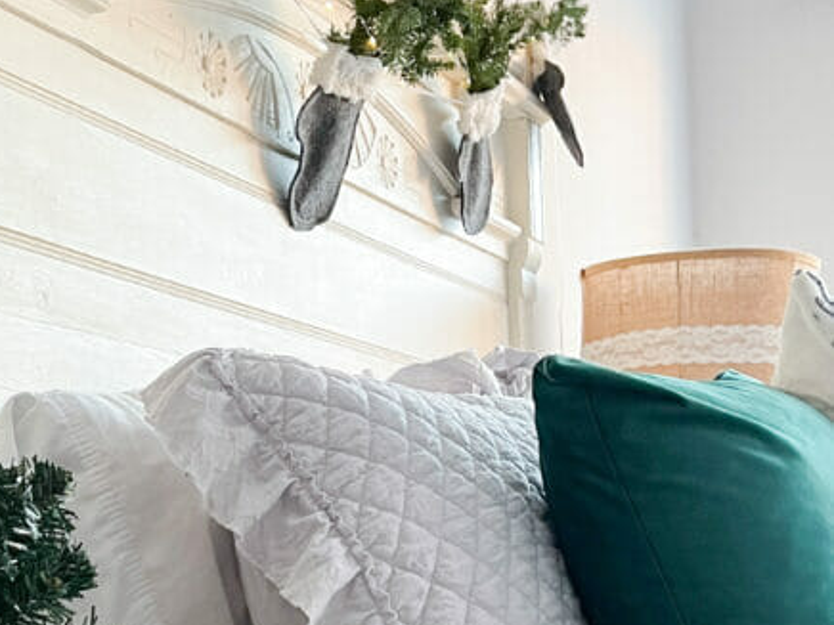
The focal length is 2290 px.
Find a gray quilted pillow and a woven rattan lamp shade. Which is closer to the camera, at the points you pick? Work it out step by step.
Gray quilted pillow: at (417, 599), depth ≈ 194.9 cm
Woven rattan lamp shade: at (689, 310), depth ≈ 364.5 cm
Depths: 194.9 < 364.5
Answer: gray quilted pillow
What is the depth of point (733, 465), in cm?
199.8
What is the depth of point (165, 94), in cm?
259.4
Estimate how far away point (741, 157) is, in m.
4.808
